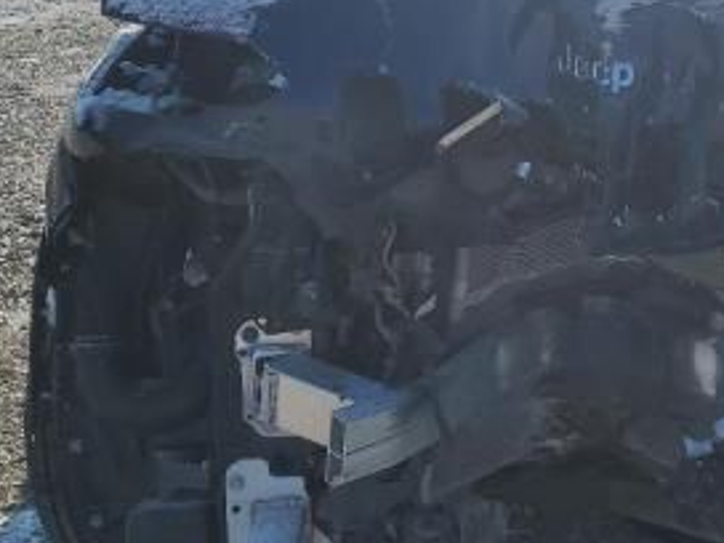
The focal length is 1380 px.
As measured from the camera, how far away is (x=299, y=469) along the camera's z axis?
2.75 m

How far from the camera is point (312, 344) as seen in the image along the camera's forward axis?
2643 millimetres

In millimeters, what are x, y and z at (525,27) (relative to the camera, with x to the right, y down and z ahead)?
(301, -451, 2516)

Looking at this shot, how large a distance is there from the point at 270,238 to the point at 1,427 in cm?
205

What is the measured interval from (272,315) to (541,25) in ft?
2.43

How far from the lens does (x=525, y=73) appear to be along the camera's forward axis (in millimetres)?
2495

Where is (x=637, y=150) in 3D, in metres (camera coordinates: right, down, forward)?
(0.50, -0.22, 2.45)

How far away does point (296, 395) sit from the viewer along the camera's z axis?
2.57 metres

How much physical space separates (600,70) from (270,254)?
70cm

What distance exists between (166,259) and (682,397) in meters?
1.06

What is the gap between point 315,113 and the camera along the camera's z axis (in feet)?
8.15

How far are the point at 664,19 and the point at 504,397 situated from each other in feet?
2.50

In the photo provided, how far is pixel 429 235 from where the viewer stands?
2.56 meters

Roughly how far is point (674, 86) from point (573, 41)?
0.20 meters

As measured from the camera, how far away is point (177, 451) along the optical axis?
289cm

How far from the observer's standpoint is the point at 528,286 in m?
2.63

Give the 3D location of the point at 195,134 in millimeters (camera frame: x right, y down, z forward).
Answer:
(-301, -252, 2571)

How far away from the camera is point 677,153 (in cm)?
245
